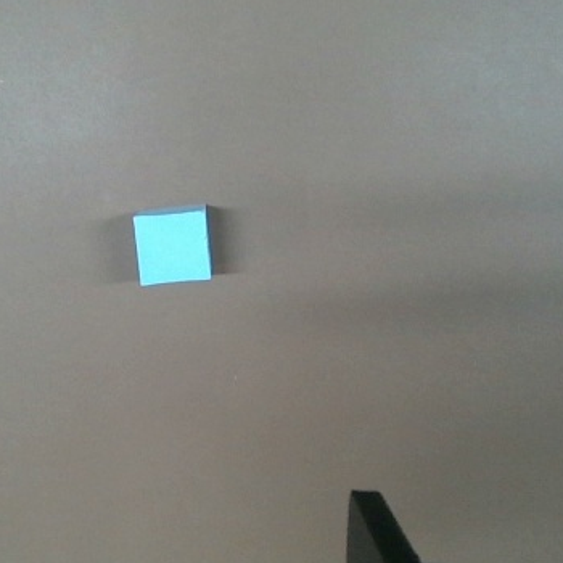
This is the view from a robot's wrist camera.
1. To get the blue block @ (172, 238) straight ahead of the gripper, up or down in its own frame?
up
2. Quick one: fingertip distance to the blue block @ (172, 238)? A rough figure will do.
37 centimeters
